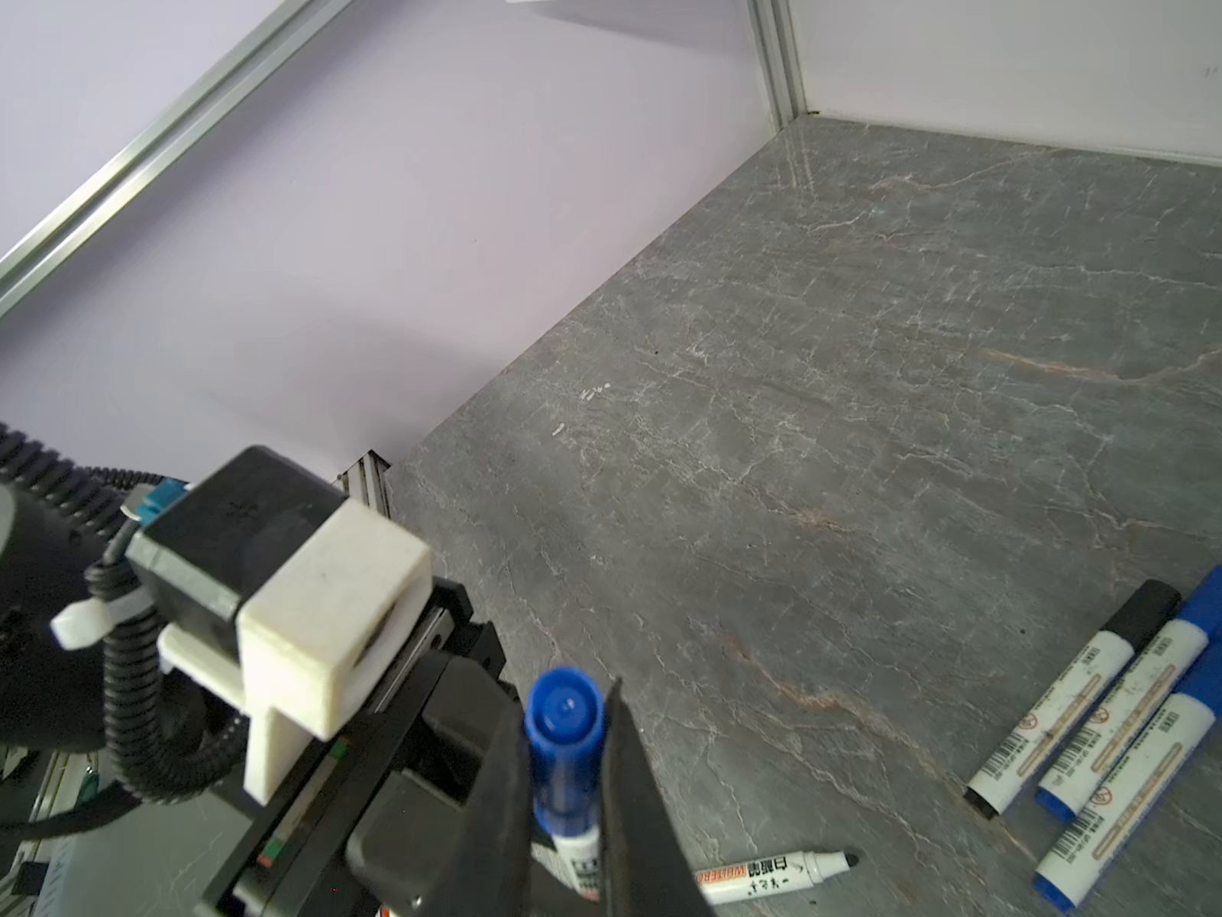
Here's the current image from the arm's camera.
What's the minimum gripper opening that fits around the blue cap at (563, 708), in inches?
0.4
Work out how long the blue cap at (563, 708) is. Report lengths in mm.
30
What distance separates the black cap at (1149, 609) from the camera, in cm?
24.7
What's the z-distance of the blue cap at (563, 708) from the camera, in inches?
3.2
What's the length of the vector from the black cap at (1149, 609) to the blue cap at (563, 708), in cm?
32.9
